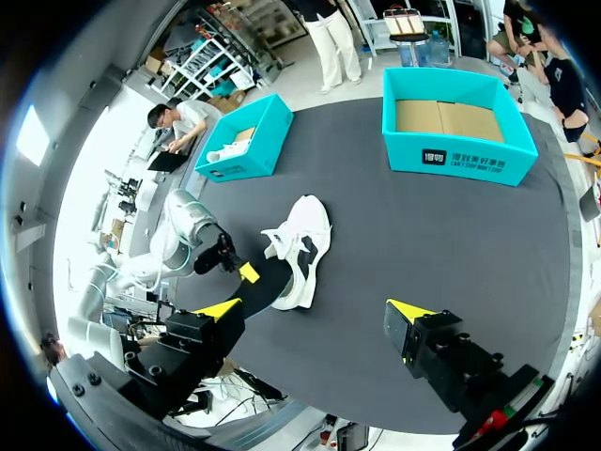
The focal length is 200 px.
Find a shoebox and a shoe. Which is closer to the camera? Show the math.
Shoebox: pixel (264, 121), depth ~ 57.8 cm
Shoe: pixel (301, 240), depth ~ 44.0 cm
Comparison: 44.0 < 57.8
Closer to the camera: shoe
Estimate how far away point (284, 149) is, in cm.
67.0
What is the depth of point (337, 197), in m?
0.516
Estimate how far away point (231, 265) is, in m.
0.420
